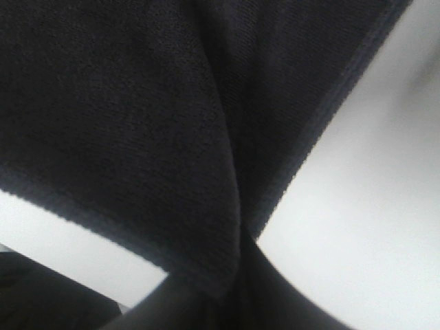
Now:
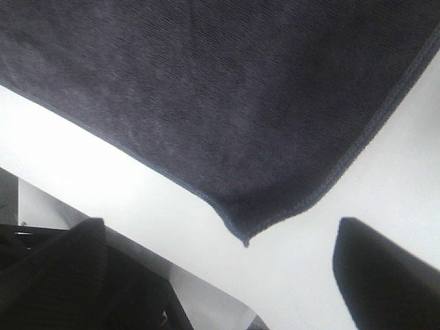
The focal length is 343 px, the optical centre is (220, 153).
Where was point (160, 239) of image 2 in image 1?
[92, 277]
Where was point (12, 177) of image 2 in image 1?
out of view
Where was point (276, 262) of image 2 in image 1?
hidden
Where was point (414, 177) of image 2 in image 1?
[331, 222]
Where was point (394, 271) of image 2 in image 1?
on the gripper
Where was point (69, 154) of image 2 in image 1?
out of view
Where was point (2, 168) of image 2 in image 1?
out of view
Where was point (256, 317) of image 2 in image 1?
out of view
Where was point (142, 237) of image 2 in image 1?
[74, 275]
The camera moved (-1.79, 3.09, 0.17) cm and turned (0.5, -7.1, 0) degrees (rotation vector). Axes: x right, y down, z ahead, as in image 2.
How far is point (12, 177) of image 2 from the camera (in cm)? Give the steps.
Same point in image 1: out of view, so can't triangulate
Depth by eye ≈ 32.7 cm
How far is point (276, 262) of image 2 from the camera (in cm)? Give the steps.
Same point in image 1: hidden, so can't triangulate
Depth by eye ≈ 26.4 cm
